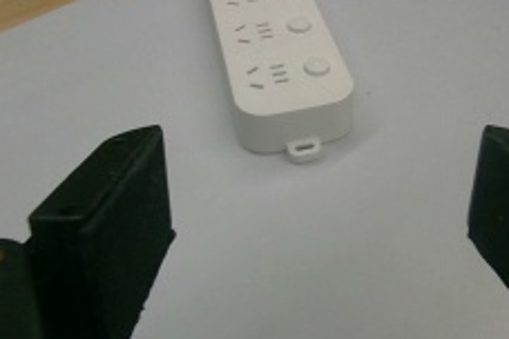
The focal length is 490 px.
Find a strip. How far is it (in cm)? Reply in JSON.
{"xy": [277, 41], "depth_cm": 29.5}
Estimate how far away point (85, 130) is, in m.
0.300
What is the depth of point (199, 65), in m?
0.333
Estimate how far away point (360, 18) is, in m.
0.362
